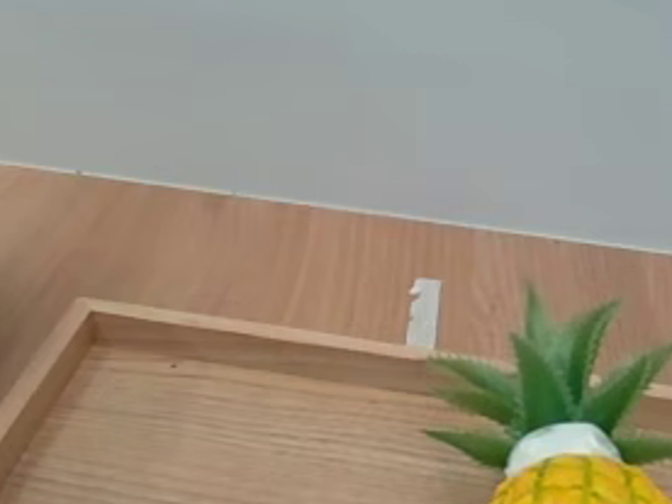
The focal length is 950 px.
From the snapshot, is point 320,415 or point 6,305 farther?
point 6,305

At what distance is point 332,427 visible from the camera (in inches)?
12.61

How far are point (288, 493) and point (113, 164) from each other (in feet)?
0.84

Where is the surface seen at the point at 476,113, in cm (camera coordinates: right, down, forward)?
(6.6, -6.4, 45.3)

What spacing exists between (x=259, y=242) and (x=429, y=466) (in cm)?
17.6

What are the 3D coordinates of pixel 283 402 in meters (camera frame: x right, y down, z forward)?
(-0.018, 0.054, 0.330)

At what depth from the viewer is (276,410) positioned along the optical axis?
326 mm

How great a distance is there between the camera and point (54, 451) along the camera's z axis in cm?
30.1

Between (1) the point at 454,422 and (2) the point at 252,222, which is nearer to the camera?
(1) the point at 454,422

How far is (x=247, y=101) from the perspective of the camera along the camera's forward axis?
0.47 m

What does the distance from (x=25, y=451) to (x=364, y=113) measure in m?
0.24

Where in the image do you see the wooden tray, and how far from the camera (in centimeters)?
(373, 356), 33.7 centimeters

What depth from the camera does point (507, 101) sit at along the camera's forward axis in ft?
1.47

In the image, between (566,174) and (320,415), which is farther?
(566,174)

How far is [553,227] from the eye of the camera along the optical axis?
475 millimetres

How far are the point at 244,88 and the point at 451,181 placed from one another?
0.359 feet

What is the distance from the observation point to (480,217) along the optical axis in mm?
479

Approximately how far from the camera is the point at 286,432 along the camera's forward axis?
31.7 centimetres
